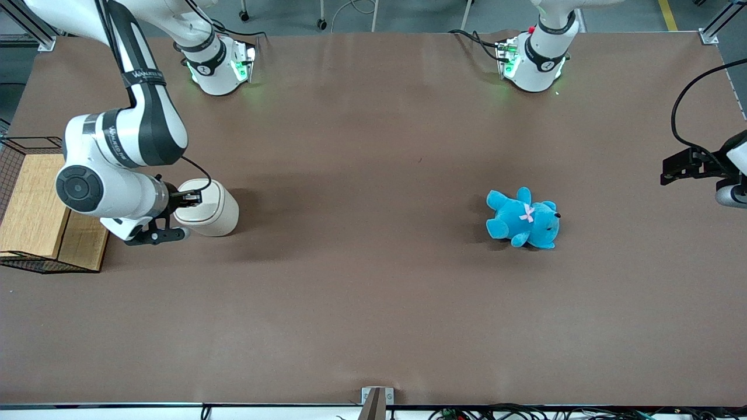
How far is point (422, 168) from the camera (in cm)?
118.3
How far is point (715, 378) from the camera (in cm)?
95.8
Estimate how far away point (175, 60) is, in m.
1.34
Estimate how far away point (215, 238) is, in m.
1.12
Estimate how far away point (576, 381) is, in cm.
96.4
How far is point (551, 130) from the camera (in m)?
1.22
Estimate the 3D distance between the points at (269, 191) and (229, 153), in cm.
19.2
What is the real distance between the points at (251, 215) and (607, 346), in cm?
103.6
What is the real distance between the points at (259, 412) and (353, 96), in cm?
96.1
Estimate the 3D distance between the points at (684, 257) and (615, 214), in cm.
20.5
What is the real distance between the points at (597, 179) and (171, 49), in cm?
148.7
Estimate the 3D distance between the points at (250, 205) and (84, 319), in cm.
53.0
